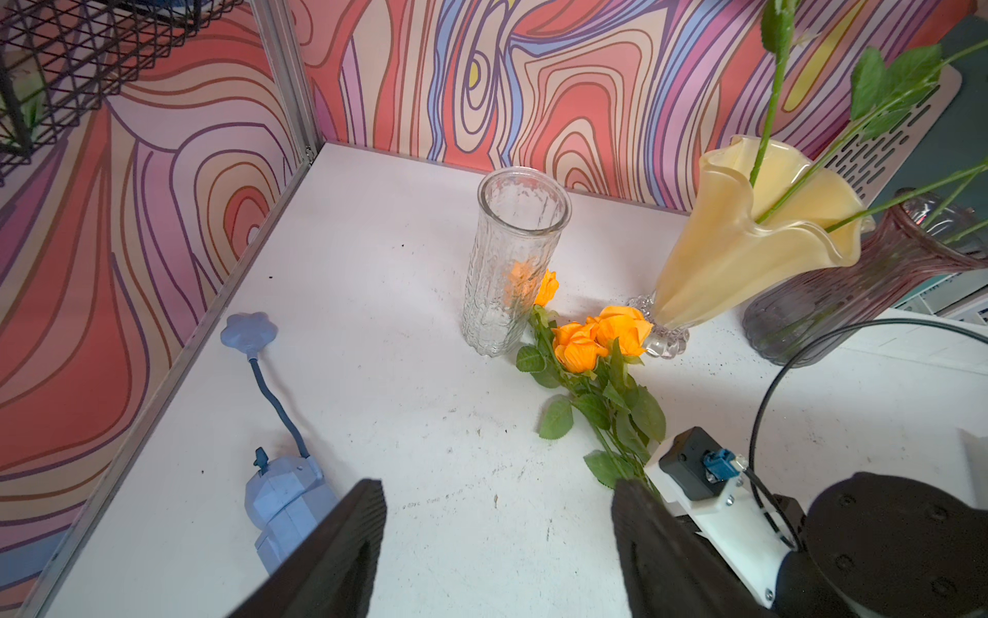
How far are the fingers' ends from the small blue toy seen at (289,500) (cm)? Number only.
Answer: 25
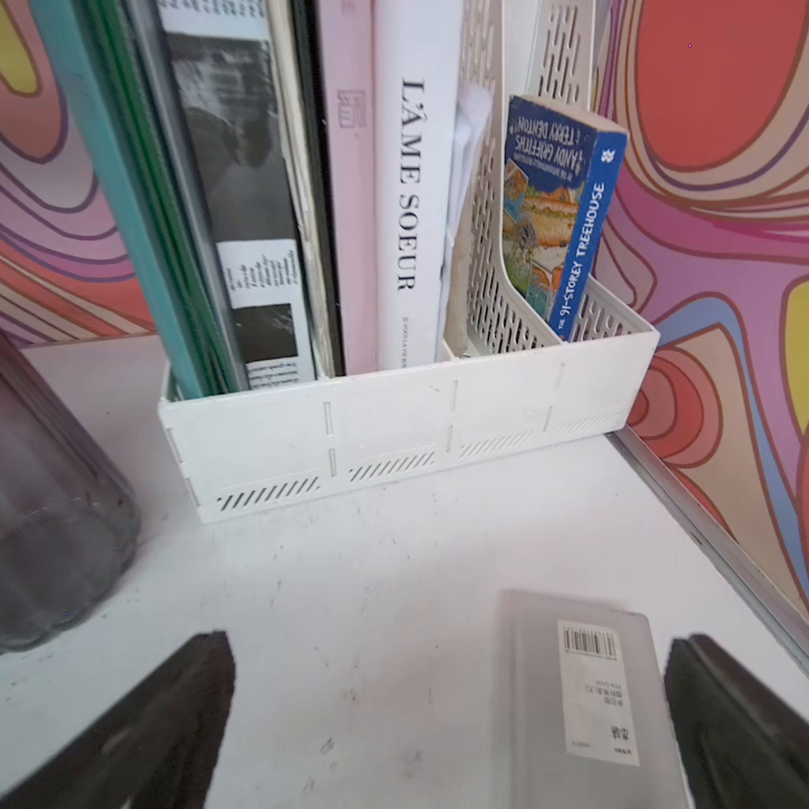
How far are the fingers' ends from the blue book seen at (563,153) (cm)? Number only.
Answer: 33
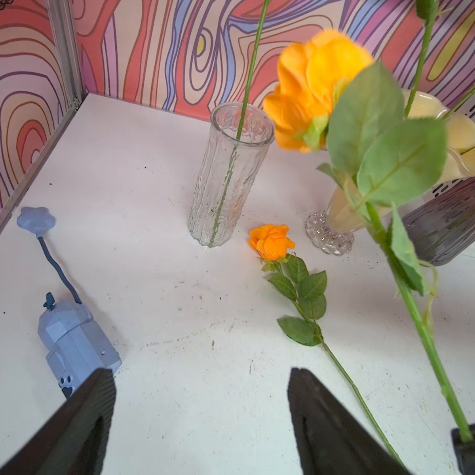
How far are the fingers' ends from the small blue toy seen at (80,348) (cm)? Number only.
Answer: 22
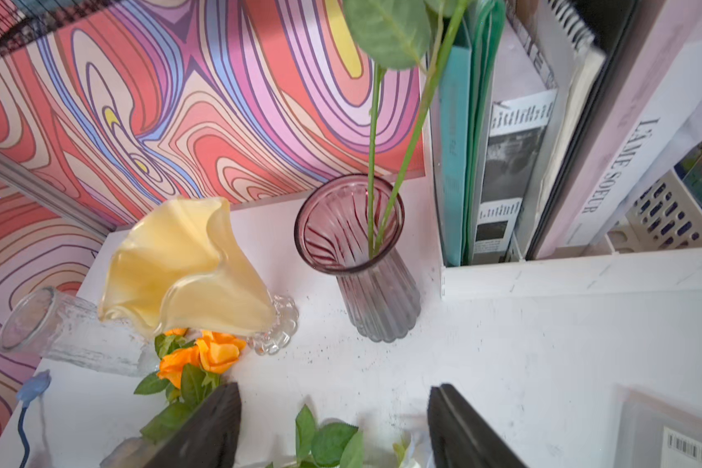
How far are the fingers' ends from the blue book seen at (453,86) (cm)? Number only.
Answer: 16
